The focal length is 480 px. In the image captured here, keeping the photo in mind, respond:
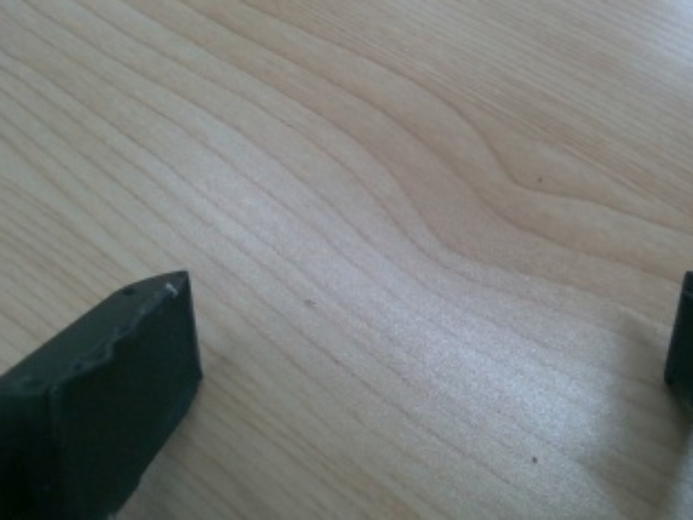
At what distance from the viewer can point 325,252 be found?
11.1 centimetres

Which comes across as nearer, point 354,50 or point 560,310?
point 560,310

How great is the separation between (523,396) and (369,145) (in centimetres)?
7.0

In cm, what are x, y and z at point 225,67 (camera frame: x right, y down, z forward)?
(-3.4, -5.4, 13.9)

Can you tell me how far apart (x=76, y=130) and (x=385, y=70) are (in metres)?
0.084

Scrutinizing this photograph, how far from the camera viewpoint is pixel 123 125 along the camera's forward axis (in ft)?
0.435

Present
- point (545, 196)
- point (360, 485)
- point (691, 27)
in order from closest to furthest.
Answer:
point (360, 485) < point (545, 196) < point (691, 27)

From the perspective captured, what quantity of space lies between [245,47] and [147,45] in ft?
0.095

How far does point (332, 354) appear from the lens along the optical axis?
10.1 cm

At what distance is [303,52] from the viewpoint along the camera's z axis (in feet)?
0.459

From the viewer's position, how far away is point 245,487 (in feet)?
0.301

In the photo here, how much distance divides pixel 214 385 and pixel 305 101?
7.7 cm

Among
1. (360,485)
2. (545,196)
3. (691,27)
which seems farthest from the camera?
(691,27)

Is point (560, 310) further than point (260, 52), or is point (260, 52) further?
point (260, 52)

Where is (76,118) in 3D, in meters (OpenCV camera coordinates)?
(-0.072, -0.038, 0.135)

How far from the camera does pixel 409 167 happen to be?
120 mm

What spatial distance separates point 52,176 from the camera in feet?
0.417

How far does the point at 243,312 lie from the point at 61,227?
0.051 meters

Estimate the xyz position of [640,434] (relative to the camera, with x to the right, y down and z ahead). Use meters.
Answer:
(0.057, 0.034, 0.089)

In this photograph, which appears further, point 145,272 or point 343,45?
point 343,45

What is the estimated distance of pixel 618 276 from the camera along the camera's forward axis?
0.103 m

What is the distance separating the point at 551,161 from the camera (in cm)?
11.7
